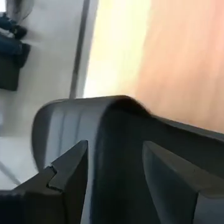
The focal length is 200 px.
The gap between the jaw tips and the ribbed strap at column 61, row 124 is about 7 centimetres.
